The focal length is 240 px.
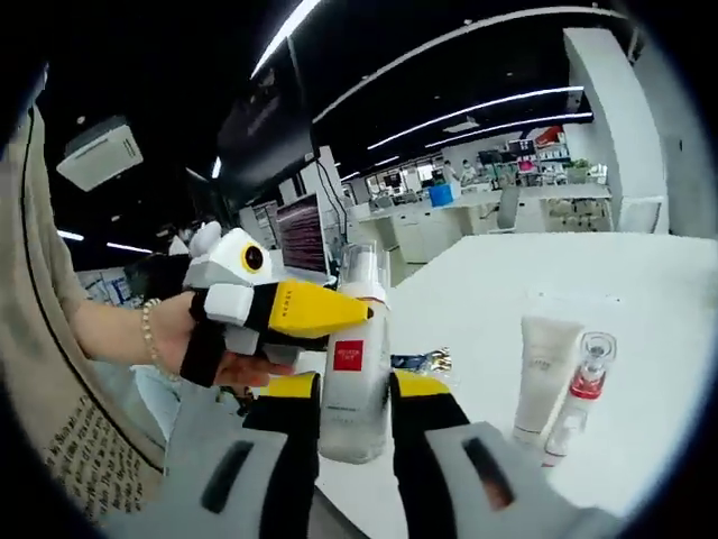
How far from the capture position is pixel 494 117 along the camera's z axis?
389.3 cm

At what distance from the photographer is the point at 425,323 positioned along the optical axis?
1.767 ft

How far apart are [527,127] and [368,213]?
437.0cm

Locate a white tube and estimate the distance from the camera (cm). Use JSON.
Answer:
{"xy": [546, 365], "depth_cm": 14.5}

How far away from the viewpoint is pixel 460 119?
4.096 meters

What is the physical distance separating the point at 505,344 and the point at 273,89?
0.762 meters

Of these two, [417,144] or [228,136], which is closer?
[228,136]

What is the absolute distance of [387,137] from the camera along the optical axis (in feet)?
15.361

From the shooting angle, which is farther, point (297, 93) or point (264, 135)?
point (264, 135)

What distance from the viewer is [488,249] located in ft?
2.802

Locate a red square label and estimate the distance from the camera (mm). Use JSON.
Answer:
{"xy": [349, 355], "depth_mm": 103}

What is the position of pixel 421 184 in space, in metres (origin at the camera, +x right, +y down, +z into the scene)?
(1.568, -2.033, 5.318)

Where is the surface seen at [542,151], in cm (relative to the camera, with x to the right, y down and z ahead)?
(375.5, -237.6, 319.8)

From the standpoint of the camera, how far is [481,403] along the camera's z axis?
271 mm

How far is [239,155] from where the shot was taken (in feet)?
2.103

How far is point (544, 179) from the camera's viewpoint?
10.624ft

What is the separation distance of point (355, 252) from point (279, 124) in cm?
49.0

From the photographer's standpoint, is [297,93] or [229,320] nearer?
[229,320]
